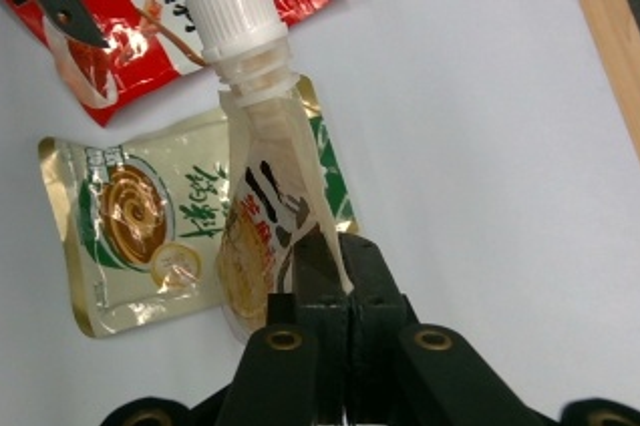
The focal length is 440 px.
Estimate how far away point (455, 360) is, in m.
0.063
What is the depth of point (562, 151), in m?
0.351
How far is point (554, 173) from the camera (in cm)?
34.4
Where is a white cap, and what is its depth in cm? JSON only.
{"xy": [230, 35], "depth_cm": 8.5}
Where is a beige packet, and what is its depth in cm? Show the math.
Pixel: (137, 193)
Edges: (133, 140), (165, 318)
Size in pixels = √((165 - 133)² + (318 - 140)²) = 181 px
Real size ≈ 11.0 cm
Distance from the camera = focal length × real size / size in pixels = 440 × 11.0 / 181 = 26.7 cm
